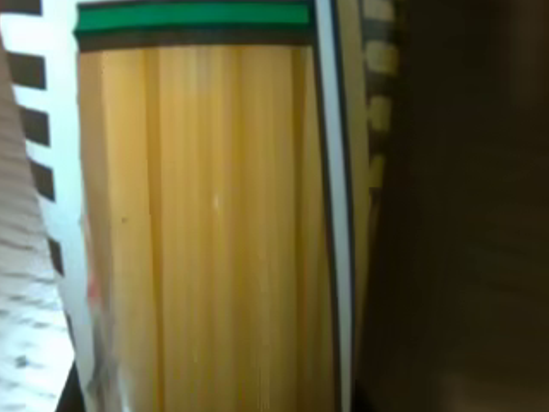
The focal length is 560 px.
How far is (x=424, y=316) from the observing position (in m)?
0.122

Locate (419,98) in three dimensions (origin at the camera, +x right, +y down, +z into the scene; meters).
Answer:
(0.030, -0.022, 0.117)

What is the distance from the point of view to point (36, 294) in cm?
12.6

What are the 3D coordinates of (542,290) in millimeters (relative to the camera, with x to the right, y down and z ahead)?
(56, 18, 120)

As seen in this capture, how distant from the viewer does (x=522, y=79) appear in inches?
4.54

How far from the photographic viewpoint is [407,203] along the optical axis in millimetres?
119

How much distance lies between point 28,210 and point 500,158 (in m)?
0.103

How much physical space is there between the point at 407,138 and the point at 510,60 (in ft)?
0.084

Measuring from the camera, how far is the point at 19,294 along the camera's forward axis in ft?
0.413

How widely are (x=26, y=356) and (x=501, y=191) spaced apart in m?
0.112

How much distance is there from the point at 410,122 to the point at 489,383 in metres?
0.058

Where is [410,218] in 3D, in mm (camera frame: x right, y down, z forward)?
(28, 3, 120)

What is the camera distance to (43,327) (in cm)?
12.6

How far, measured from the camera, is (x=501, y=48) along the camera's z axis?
0.376ft

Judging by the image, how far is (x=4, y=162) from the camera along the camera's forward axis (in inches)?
4.82

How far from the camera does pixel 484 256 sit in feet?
0.393
